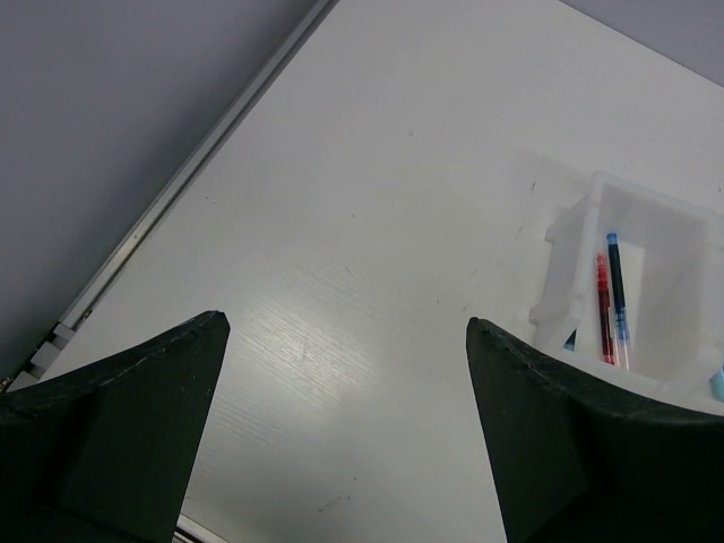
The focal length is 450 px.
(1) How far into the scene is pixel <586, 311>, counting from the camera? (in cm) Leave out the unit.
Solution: 43.4
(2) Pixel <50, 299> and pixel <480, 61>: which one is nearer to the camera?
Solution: pixel <50, 299>
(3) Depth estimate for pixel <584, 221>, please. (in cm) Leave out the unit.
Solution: 38.0
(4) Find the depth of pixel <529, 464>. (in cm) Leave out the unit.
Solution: 9.3
